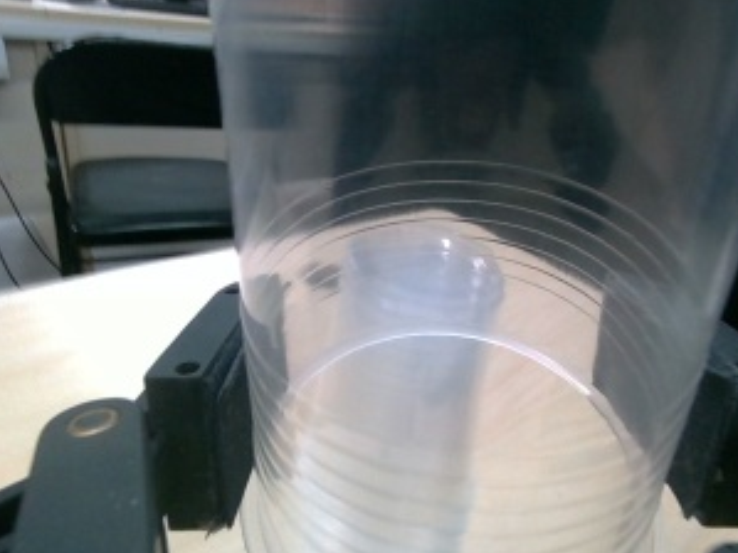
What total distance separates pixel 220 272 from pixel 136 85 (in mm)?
595

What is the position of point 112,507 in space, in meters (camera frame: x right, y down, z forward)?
(-0.025, 0.023, 0.053)

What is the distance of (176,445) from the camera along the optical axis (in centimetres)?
7.1

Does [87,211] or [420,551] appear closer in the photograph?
[420,551]

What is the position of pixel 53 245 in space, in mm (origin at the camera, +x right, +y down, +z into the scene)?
(-799, -78, 1383)

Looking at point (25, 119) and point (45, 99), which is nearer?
point (45, 99)

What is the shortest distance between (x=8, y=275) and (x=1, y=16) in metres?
0.58

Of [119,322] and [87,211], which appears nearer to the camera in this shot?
[119,322]

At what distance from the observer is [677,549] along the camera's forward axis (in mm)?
297

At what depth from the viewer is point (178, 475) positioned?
0.237ft

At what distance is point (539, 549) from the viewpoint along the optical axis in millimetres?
67

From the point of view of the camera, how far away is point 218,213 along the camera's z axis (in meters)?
1.13

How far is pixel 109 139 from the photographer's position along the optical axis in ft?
4.45

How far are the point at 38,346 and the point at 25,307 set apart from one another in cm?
5.3

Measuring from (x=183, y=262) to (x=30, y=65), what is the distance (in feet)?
3.30

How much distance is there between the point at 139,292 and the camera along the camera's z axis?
1.467ft

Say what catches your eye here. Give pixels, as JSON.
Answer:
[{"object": "cup", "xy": [460, 351]}]

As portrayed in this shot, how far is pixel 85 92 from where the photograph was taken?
35.64 inches
